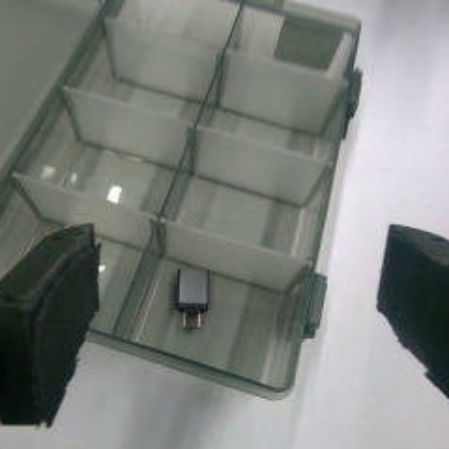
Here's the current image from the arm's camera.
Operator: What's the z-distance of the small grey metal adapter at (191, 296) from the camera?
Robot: 18.5 cm
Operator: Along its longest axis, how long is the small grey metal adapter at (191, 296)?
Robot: 2.7 cm
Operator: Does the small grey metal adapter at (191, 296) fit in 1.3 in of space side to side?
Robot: Yes
